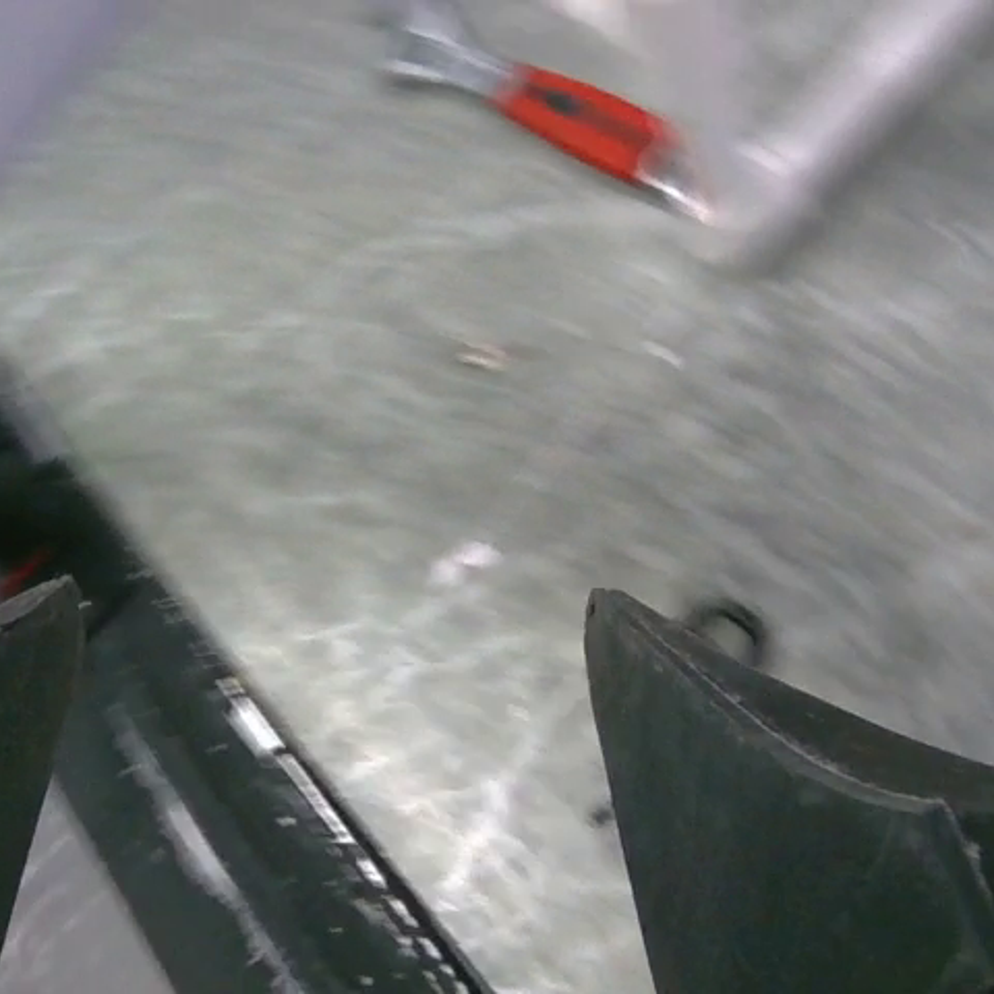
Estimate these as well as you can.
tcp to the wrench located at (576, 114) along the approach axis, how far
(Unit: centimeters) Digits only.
35.6

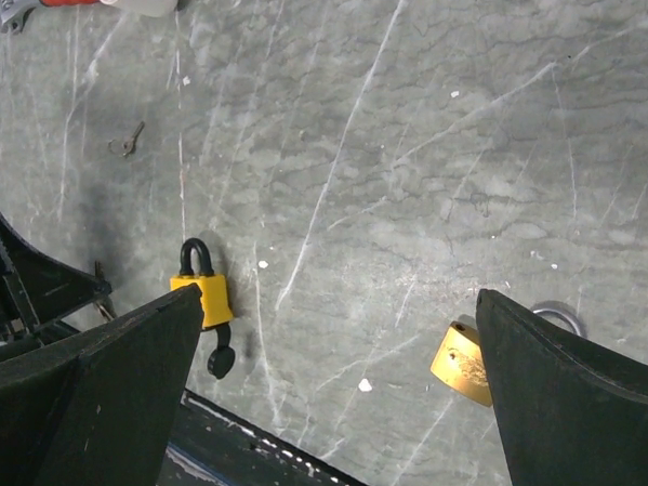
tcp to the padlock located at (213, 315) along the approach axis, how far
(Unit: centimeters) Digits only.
9.0

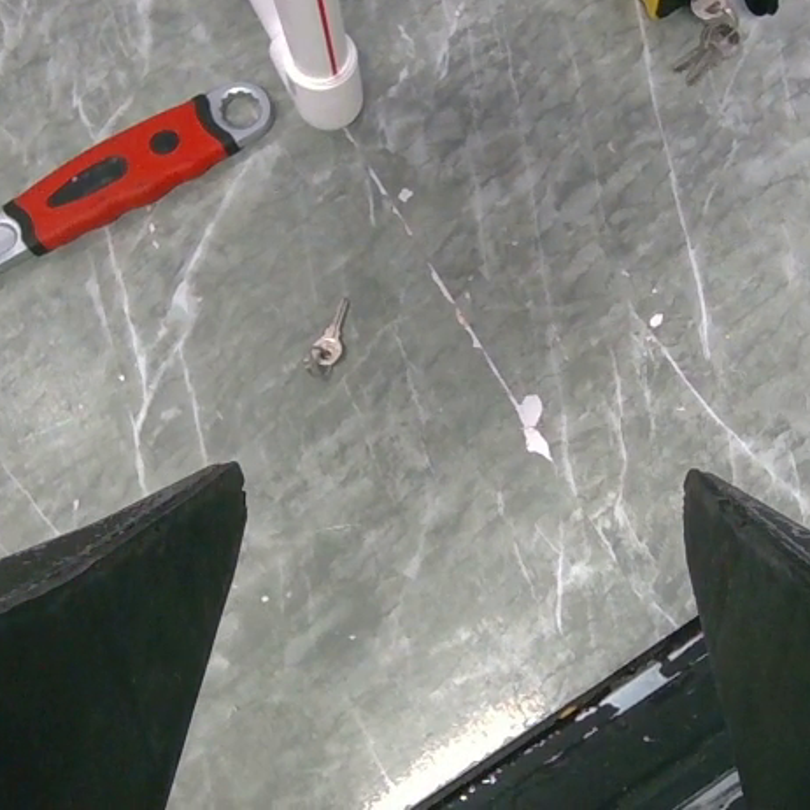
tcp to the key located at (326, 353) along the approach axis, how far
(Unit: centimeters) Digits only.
16.8

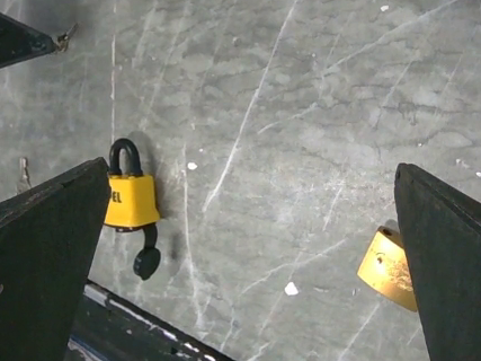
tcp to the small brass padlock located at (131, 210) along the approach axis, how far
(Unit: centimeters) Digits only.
8.7

